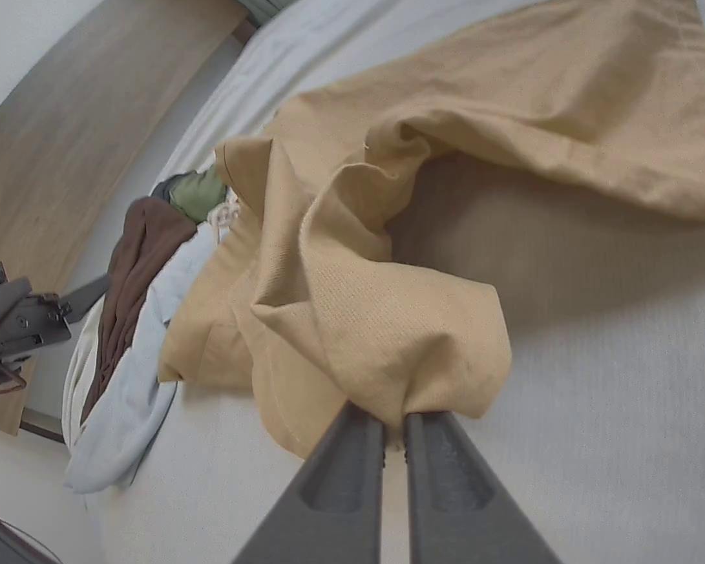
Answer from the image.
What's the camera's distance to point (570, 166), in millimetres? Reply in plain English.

The z-distance from the camera to point (570, 166) is 108 millimetres.

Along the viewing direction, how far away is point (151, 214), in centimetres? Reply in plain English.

The distance from the camera to point (151, 214) is 46.8 centimetres.

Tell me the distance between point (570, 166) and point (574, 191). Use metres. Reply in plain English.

Point (570, 166) and point (574, 191) sit about 0.038 metres from each other.

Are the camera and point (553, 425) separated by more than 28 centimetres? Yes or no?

No.

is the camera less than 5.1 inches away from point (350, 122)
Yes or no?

No.

